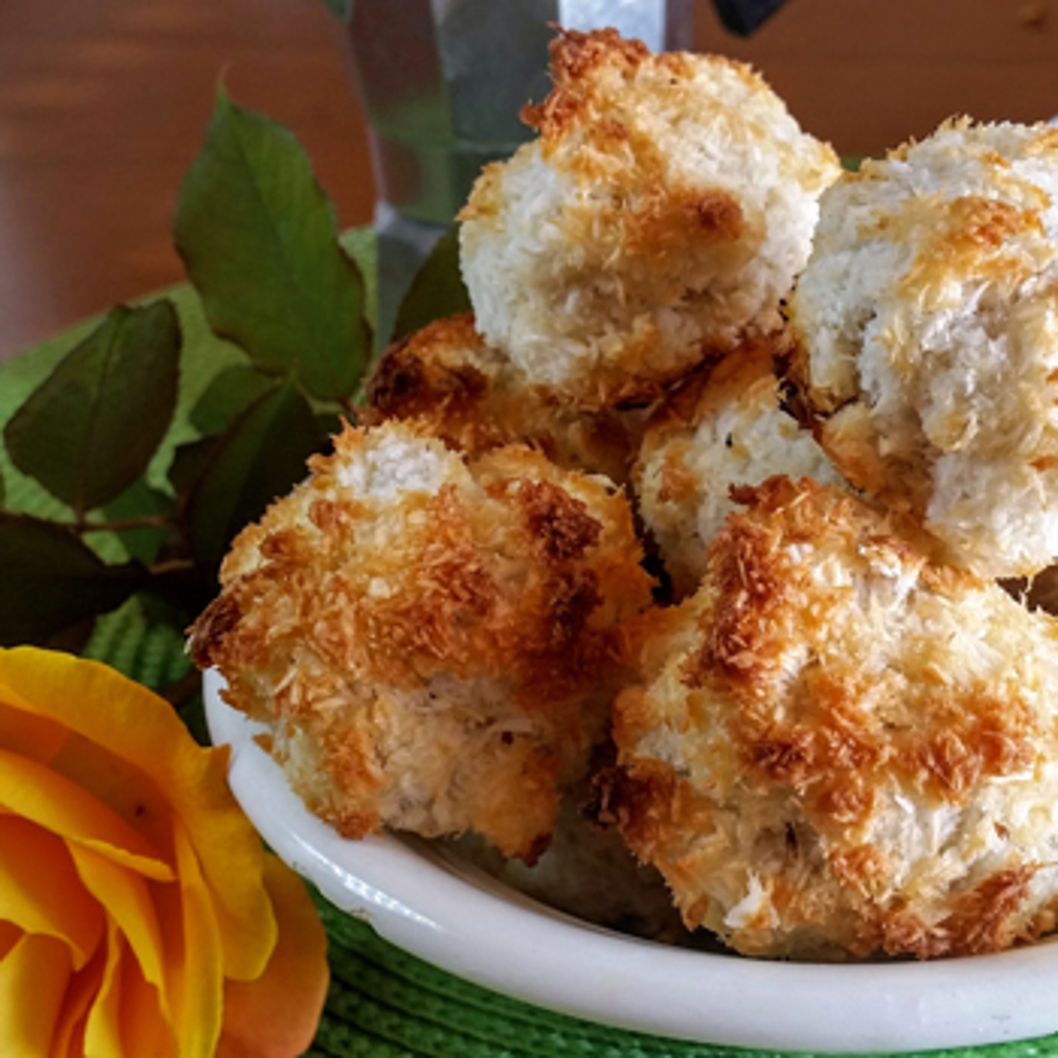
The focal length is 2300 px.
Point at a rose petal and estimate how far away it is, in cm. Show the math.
Pixel: (167, 772)
Opposite edges: (28, 648), (273, 944)
Apparent span = √((273 - 28)² + (944 - 648)²) = 384 px
Physical span ≈ 4.0 cm
Depth = focal length · physical span / apparent span = 2300 · 4.0 / 384 = 24.0 cm
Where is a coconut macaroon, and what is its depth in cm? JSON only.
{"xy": [866, 745], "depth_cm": 21.8}
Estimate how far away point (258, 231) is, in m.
0.307
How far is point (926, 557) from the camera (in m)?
0.227
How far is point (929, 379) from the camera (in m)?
0.218
